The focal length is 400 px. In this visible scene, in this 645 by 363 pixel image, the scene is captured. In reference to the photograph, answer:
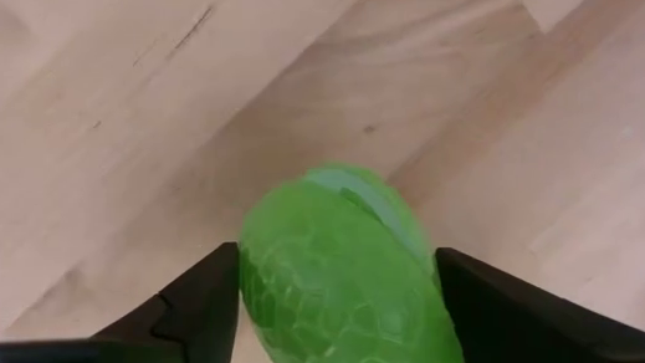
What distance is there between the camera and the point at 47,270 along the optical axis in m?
0.12

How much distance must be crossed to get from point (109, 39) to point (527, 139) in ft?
0.44

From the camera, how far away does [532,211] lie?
13.8 centimetres

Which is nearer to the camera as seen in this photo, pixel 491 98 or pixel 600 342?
pixel 600 342

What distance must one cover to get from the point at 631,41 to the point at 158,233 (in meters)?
0.16

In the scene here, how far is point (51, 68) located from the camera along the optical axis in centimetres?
11.2

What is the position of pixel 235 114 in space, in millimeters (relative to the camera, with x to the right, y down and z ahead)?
(-26, -20, 121)

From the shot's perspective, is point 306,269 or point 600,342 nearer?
point 600,342

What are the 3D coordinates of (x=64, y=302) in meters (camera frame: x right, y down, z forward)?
(-0.081, 0.038, 0.119)

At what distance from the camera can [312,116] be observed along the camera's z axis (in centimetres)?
12.5

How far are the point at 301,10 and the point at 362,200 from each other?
0.204ft

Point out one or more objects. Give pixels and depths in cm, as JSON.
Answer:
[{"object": "light green fruit", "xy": [346, 298], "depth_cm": 8.4}]

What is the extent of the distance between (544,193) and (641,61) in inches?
2.08

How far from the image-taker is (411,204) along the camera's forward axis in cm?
13.2

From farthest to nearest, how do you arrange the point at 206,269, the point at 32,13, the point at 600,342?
the point at 32,13 > the point at 206,269 > the point at 600,342

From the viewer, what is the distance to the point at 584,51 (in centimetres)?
13.6

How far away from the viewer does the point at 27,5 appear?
0.361 feet

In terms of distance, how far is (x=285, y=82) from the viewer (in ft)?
0.40
